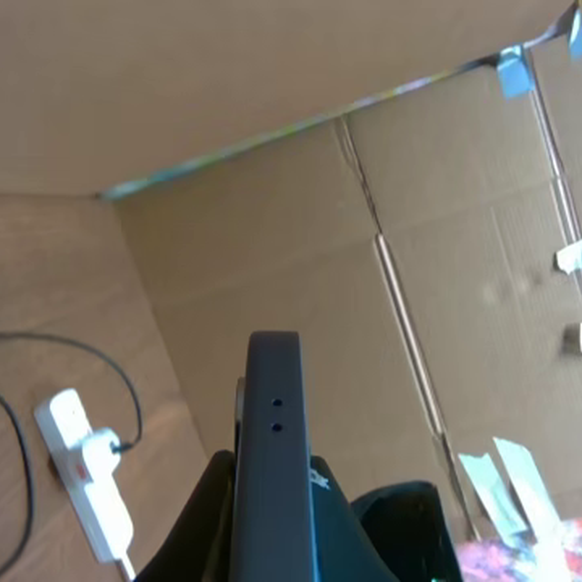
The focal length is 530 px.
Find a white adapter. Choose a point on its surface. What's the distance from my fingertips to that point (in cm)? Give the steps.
Where the fingertips would meet: at (272, 477), depth ~ 9.5 cm
White adapter: at (84, 455), depth ~ 58.4 cm
Ahead = object depth - fingertip depth = 58.4 - 9.5 = 48.9 cm
Right of the fingertips ~ -21.4 cm
Down from the fingertips ~ 14.8 cm
Total distance = sqrt(ahead**2 + right**2 + down**2) = sqrt(48.9**2 + (-21.4)**2 + 14.8**2) = 55.4 cm
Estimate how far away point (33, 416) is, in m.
0.595
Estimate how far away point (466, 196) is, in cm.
87.9
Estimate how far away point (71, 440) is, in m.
0.607
